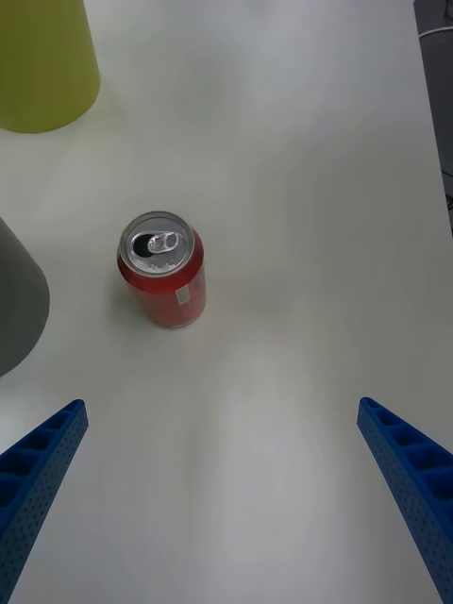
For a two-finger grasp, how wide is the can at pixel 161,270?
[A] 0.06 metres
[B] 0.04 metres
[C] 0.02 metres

A

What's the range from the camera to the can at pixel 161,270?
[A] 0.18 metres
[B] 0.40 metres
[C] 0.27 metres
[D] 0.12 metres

C

